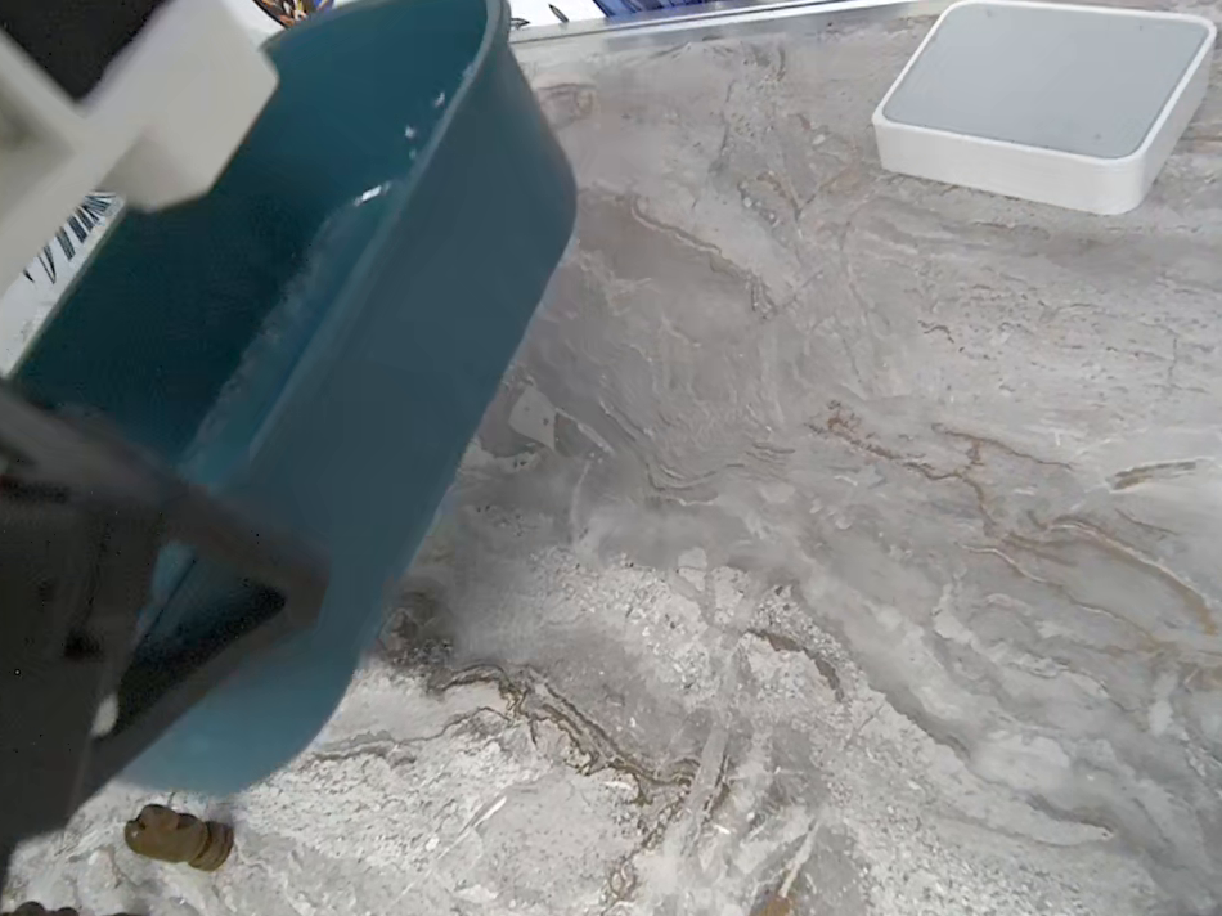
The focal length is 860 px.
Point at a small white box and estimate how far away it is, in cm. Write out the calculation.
Position in the image: (1041, 102)
Edges: (904, 71), (1186, 122)
Size in pixels = sqrt((1186 - 904)**2 + (122 - 71)**2) = 287 px
Real size ~ 10.7 cm
Distance from the camera = focal length * real size / size in pixels = 860 * 10.7 / 287 = 32.1 cm
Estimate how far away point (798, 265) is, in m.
0.360
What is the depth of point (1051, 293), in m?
0.309
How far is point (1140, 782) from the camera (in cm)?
23.1
